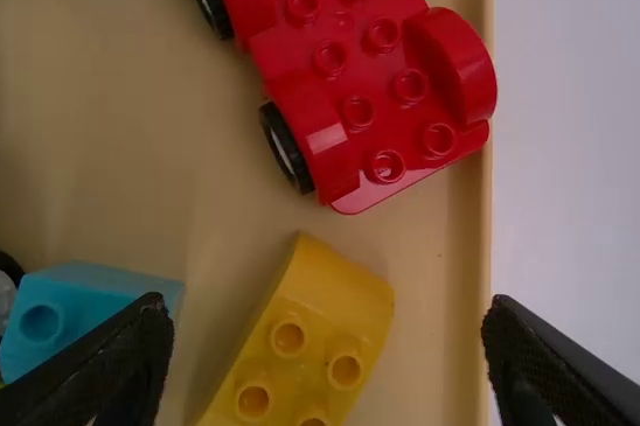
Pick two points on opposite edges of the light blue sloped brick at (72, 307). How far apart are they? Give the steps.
Physical size: about 3.7 cm
Edges: (4, 333), (155, 276)
Size in the image = sqrt((155 - 4)^2 + (333 - 276)^2) = 161 px
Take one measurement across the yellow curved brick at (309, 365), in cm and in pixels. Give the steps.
Physical size: about 3.3 cm
Edges: (247, 330), (360, 394)
Size in the image = sqrt((360 - 247)^2 + (394 - 330)^2) = 130 px
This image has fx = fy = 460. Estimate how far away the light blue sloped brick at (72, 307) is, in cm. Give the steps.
Distance = focal length * physical size / size in the image = 460 * 3.7 / 161 = 10.6 cm
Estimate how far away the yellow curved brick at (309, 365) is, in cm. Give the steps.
Distance = focal length * physical size / size in the image = 460 * 3.3 / 130 = 11.7 cm
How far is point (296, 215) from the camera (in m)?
0.137
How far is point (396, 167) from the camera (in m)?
0.121
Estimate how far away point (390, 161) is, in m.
0.121
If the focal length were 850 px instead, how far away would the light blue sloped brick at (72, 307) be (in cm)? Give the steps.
Distance = focal length * physical size / size in the image = 850 * 3.7 / 161 = 19.5 cm
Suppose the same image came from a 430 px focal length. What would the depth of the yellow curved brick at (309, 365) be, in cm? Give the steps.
Distance = focal length * physical size / size in the image = 430 * 3.3 / 130 = 10.9 cm
